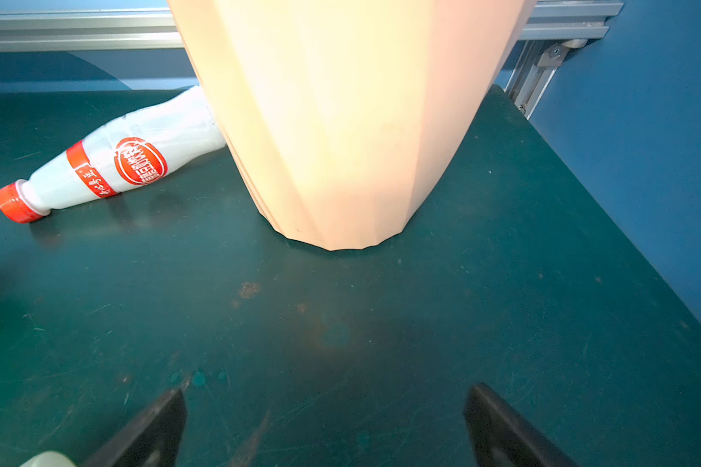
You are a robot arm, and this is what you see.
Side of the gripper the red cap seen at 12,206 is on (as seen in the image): left
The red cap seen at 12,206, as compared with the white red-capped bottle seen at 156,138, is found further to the left in the image.
